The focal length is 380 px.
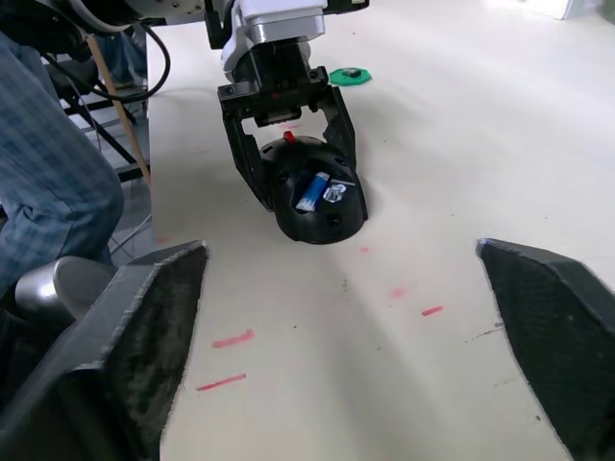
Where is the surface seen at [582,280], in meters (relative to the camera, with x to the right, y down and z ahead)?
(0.051, 0.010, 0.069)

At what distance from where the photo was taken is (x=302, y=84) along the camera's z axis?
25.9cm

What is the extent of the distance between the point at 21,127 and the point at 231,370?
588mm

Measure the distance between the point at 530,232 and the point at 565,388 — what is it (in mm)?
183

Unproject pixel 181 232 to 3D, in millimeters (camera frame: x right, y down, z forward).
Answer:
(-84, 4, 253)

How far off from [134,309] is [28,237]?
0.798 meters

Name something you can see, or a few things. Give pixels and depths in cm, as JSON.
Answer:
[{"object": "tiny dark grey receiver", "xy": [355, 73], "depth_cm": 41.7}]

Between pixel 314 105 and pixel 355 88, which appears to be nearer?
pixel 314 105

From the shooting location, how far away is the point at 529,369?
80 mm

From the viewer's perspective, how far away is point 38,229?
0.692 meters

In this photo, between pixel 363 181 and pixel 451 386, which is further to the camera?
pixel 363 181

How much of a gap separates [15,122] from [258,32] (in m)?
0.539

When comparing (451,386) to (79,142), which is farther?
(79,142)

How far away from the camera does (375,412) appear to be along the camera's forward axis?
0.157 meters

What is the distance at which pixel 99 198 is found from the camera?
72.9cm

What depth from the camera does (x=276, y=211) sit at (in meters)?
0.246

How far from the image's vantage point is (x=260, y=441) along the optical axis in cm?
15.2

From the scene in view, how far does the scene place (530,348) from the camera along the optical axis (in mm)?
79
